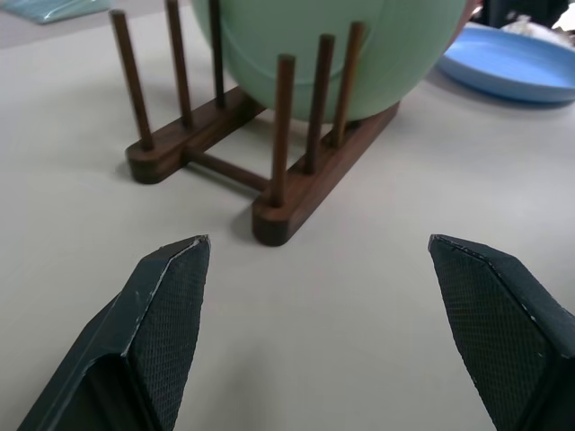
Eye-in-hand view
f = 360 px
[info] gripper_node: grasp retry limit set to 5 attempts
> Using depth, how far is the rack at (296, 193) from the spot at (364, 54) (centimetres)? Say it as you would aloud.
nine centimetres
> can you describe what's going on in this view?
a dark wooden rack with upright pegs stands on a pale tabletop, holding pale green dishware. a blue dish sits off to the right in the background, and the gripper's two dark fingers are open in the foreground with nothing between them.
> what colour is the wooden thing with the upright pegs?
dark brown
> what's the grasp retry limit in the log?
5 attempts
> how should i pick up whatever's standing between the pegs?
grip it by the rim and lift straight up
